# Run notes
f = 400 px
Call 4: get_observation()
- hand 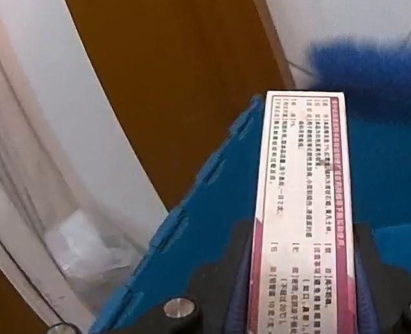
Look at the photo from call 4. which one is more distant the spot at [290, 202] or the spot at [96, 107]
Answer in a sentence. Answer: The spot at [96, 107] is more distant.
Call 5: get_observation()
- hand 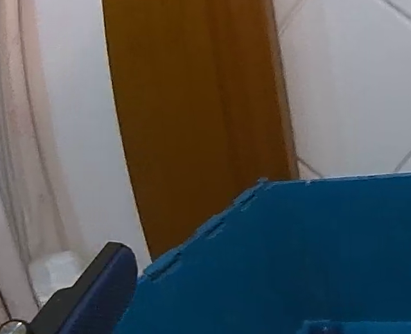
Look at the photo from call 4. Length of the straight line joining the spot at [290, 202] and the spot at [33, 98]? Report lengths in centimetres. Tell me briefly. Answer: Around 141 centimetres.
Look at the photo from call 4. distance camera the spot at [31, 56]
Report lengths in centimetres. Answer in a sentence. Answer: That's 123 centimetres.
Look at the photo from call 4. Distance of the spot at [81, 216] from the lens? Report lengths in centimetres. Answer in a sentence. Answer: It's 131 centimetres away.
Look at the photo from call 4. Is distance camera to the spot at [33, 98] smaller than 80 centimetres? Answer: no
